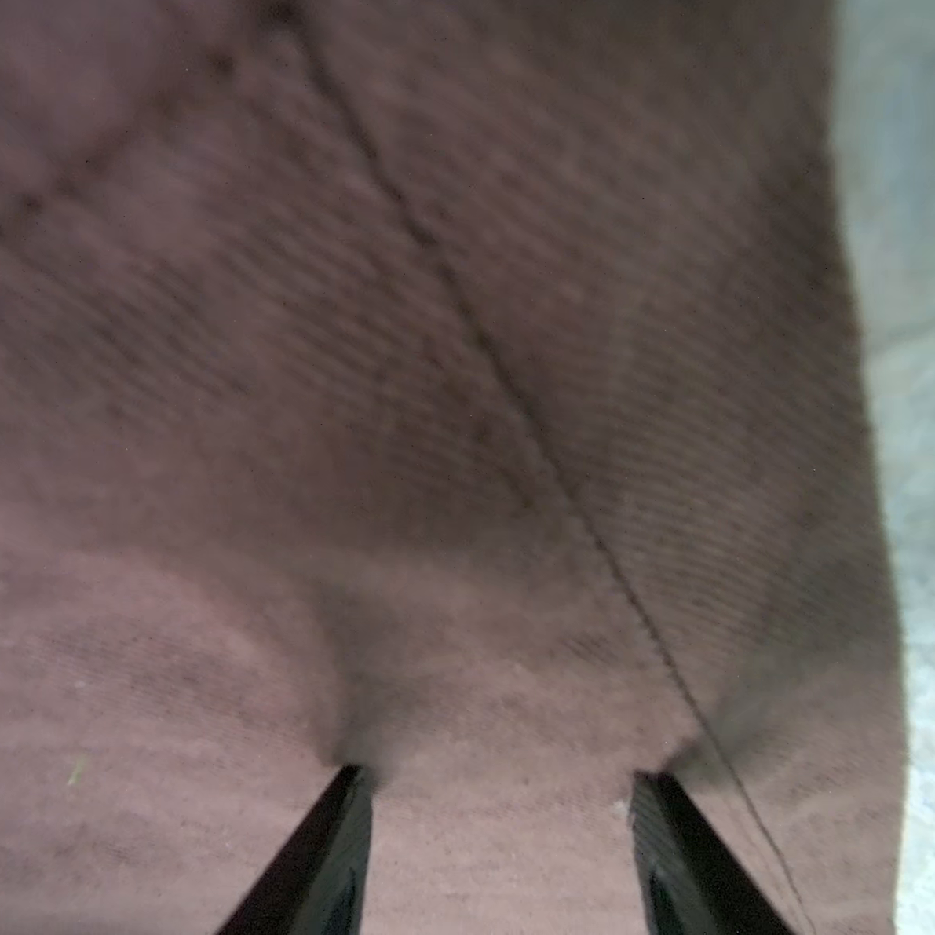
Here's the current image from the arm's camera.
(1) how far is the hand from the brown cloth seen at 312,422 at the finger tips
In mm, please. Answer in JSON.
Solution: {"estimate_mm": 73}
